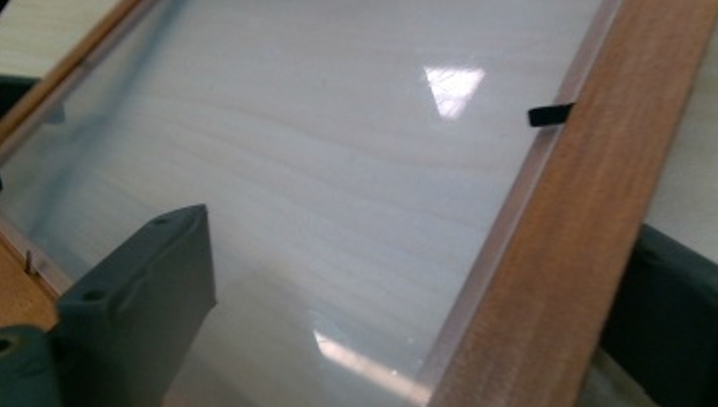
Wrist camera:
When the point at (438,182) and the pane near (309,164) are compared by distance to the camera, the closer is the point at (438,182).
The segment joining the pane near (309,164) and the point at (481,279) has a length of 80 millimetres.
Measured point to point, the point at (200,47) and the point at (620,146) are 200 millimetres apart.
The point at (5,289) appears at a camera distance of 123 millimetres.
From the viewpoint of this photo, the point at (200,47) is 217 millimetres away.
